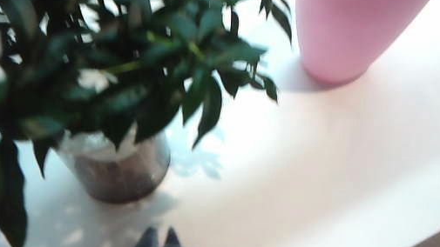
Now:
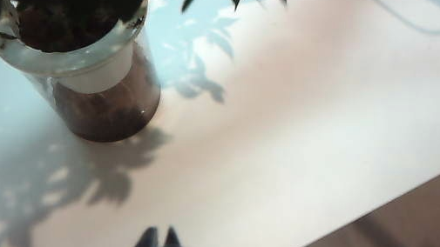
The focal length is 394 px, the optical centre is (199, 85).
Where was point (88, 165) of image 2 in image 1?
[101, 227]
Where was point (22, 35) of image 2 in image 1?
hidden
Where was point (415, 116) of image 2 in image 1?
[404, 185]
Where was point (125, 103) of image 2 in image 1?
[138, 168]
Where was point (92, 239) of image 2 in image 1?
out of view
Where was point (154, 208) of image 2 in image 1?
out of view
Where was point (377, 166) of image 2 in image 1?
[371, 232]
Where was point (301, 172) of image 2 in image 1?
[299, 237]
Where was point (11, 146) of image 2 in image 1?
[31, 208]
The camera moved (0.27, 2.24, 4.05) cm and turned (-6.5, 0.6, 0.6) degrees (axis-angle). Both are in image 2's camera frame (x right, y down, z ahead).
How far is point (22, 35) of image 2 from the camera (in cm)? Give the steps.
Match in image 1: hidden, so can't triangulate
Estimated depth: about 26.3 cm
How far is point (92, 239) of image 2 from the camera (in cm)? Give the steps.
Match in image 1: out of view, so can't triangulate
Estimated depth: about 33.1 cm
